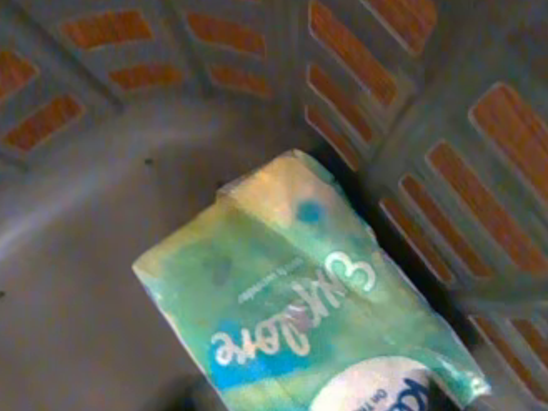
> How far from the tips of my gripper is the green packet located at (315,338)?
3.5 centimetres
